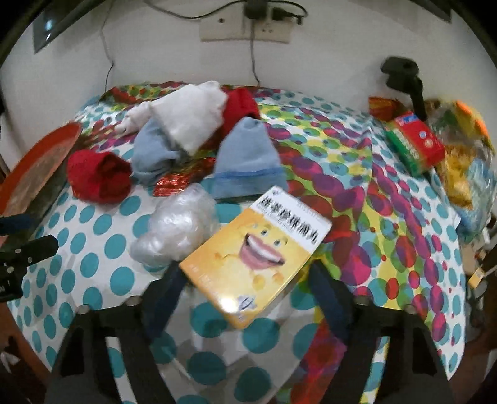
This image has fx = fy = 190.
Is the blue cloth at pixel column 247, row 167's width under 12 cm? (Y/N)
Y
